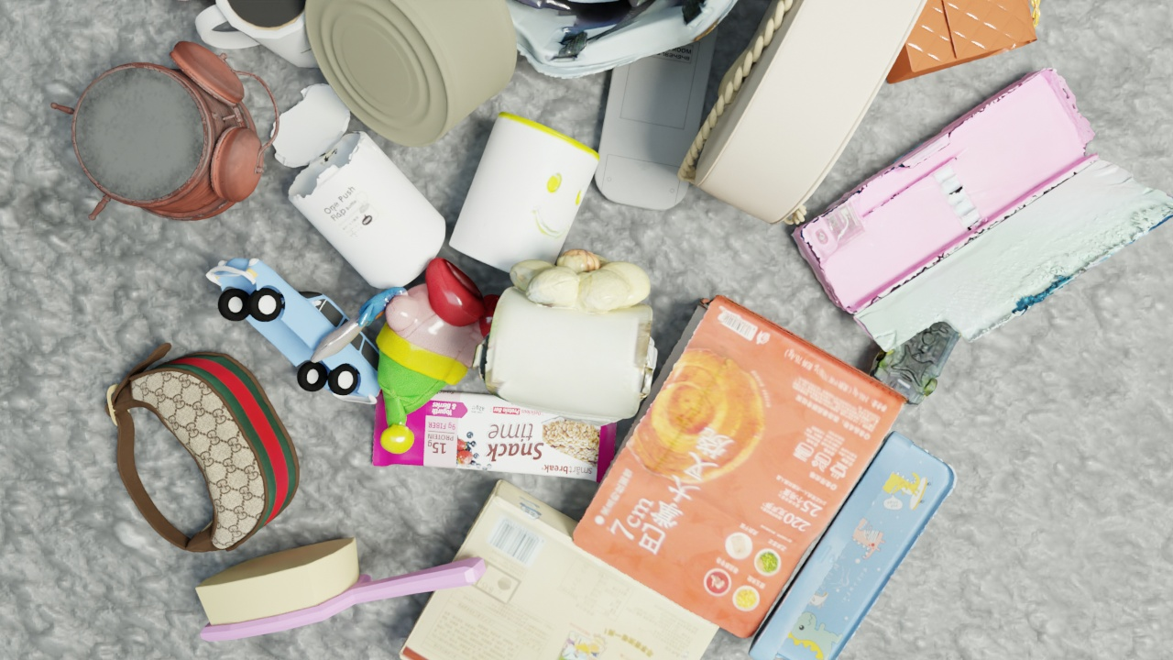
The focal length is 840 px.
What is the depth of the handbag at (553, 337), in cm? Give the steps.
Opposite edges: (476, 352), (657, 352)
Real size across the view ~ 12.9 cm
Size in pixels = 657 - 476 = 181 px
Distance from the camera = focal length * real size / size in pixels = 840 * 12.9 / 181 = 59.9 cm
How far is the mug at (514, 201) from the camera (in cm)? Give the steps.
Opposite edges: (552, 128), (494, 267)
Real size across the view ~ 11.3 cm
Size in pixels = sqrt((552 - 494)**2 + (267 - 128)**2) = 151 px
Distance from the camera = focal length * real size / size in pixels = 840 * 11.3 / 151 = 62.9 cm
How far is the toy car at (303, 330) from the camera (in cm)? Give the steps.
Opposite edges: (221, 260), (376, 401)
Real size across the view ~ 15.7 cm
Size in pixels = sqrt((376 - 221)**2 + (401 - 260)**2) = 210 px
Distance from the camera = focal length * real size / size in pixels = 840 * 15.7 / 210 = 62.8 cm
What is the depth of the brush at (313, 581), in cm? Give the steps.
Opposite edges: (200, 634), (485, 562)
Real size across the view ~ 22.5 cm
Size in pixels = sqrt((485 - 200)**2 + (634 - 562)**2) = 294 px
Distance from the camera = focal length * real size / size in pixels = 840 * 22.5 / 294 = 64.3 cm
